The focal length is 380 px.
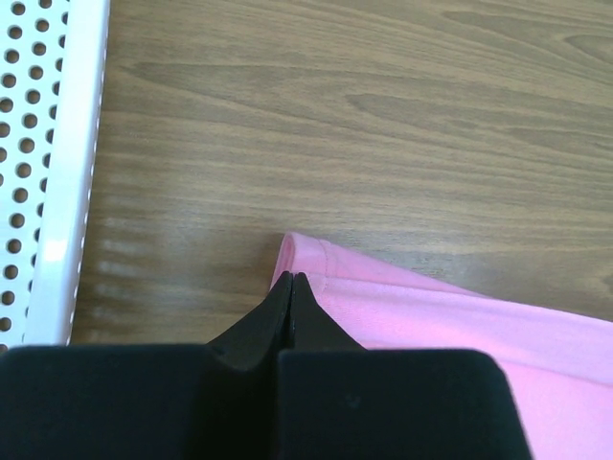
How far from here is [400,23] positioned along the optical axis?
0.234 m

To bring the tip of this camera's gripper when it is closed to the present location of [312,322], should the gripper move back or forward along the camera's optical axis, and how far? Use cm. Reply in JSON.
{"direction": "back", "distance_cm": 5.6}

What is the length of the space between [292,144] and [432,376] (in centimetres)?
19.2

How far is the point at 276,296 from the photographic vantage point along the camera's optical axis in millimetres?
115

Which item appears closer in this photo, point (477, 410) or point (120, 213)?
point (477, 410)

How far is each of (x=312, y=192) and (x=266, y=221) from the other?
0.031 meters

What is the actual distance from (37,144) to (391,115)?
0.620ft

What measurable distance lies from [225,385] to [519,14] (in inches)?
12.38

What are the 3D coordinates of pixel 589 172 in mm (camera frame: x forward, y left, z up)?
(263, -199, 44)

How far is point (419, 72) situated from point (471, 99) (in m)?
0.040

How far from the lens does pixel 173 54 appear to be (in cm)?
20.0

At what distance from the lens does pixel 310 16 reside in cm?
22.0

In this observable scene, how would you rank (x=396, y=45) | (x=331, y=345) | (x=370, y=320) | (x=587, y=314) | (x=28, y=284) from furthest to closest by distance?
(x=587, y=314) > (x=396, y=45) > (x=370, y=320) > (x=28, y=284) > (x=331, y=345)

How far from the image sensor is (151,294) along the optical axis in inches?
7.49

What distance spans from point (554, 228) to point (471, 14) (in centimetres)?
15.4

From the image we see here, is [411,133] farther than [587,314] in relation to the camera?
No

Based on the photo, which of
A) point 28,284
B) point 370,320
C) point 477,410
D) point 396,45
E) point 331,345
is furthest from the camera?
point 396,45

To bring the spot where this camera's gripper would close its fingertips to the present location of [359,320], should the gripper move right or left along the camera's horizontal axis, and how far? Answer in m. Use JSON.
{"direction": "right", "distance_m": 0.034}

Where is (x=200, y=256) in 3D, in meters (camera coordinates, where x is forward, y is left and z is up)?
(0.197, 0.057, -0.011)

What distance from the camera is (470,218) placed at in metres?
0.238

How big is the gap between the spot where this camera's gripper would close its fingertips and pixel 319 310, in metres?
0.047

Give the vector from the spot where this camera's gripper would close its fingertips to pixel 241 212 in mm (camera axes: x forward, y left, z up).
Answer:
(54, 31, 29)

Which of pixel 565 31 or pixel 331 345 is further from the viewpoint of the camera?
pixel 565 31

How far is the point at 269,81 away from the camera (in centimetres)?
21.2

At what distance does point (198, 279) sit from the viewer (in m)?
0.196

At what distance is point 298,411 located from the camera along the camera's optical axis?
31mm

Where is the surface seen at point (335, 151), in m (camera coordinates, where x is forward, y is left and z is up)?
(0.218, -0.015, 0.049)
